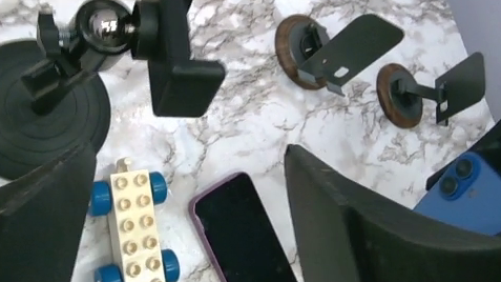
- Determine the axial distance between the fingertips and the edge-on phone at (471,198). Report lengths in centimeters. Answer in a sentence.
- The remaining forward travel before the fingers are even with the edge-on phone at (471,198) is 5.2 cm.
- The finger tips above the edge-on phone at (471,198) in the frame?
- Yes.
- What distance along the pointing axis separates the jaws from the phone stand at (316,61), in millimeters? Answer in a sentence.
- In the pointing direction, the distance still to close between the jaws and the phone stand at (316,61) is 234 mm.
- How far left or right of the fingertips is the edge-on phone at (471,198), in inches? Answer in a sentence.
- The arm's lateral step to align the jaws with the edge-on phone at (471,198) is 7.6 in right.
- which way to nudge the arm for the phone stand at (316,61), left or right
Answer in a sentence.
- To bring the tool in line with the phone stand at (316,61), nudge it right.
